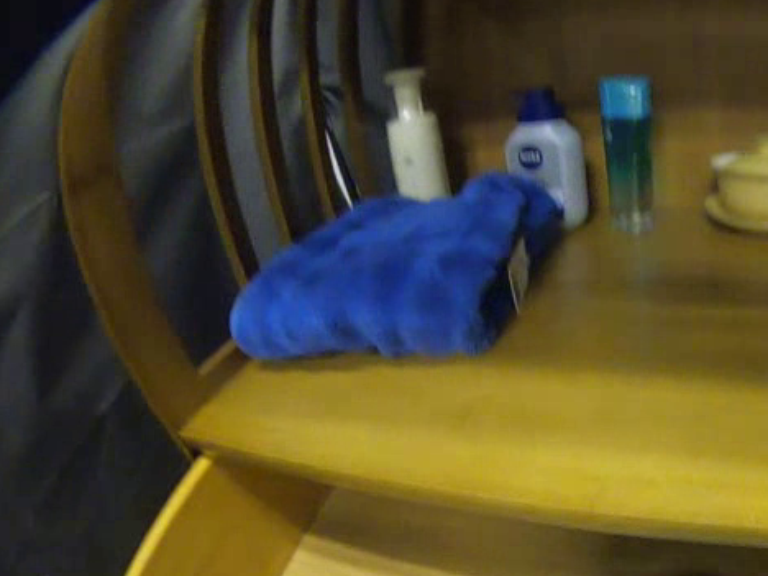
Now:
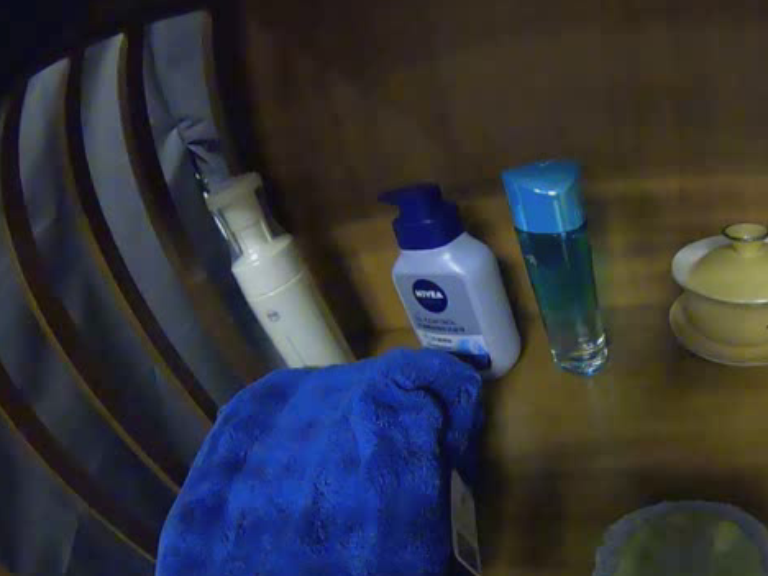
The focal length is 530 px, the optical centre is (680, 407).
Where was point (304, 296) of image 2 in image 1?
[434, 154]
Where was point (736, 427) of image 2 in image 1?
[742, 257]
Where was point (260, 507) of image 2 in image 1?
[373, 235]
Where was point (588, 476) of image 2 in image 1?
[622, 270]
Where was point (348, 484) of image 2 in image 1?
[449, 225]
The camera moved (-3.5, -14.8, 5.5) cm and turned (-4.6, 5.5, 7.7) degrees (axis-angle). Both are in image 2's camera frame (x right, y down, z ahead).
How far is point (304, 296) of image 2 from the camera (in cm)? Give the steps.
In image 1: (434, 154)
Lens distortion: too large to triangulate
Estimated depth ≈ 27.9 cm
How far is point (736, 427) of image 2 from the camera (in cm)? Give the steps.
In image 1: (742, 257)
Lens distortion: too large to triangulate
Estimated depth ≈ 25.8 cm
